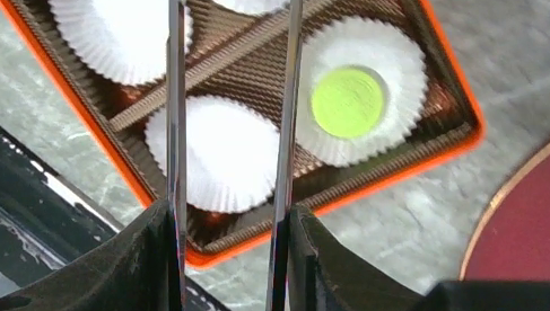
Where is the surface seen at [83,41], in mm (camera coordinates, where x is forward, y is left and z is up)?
(306, 123, 73)

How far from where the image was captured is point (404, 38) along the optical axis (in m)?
0.280

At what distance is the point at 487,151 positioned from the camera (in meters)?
0.321

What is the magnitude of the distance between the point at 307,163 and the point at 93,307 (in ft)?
0.868

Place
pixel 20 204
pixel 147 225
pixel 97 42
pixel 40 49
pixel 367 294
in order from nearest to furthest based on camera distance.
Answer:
1. pixel 367 294
2. pixel 147 225
3. pixel 40 49
4. pixel 97 42
5. pixel 20 204

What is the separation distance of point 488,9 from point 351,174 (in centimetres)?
12.4

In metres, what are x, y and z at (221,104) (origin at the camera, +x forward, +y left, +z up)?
(0.312, 0.034, 0.033)

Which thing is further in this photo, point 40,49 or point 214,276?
point 214,276

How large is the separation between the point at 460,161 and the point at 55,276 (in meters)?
0.288

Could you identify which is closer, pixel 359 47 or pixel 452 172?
pixel 359 47

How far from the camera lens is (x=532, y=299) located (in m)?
0.034

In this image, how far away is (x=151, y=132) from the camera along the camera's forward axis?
32.5 centimetres

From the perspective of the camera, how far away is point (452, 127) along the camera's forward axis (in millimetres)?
281

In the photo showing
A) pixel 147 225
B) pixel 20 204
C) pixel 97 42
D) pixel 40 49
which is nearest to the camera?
pixel 147 225

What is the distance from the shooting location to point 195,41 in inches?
11.95

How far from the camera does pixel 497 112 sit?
31.1cm

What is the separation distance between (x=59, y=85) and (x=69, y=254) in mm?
179

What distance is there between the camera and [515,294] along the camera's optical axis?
0.113ft

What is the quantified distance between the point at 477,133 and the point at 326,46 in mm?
98

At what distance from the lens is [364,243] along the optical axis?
36.1 cm

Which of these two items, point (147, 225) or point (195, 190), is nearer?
point (147, 225)

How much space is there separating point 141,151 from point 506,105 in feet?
0.763

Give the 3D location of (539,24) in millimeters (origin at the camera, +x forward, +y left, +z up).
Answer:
(288, -152, 76)
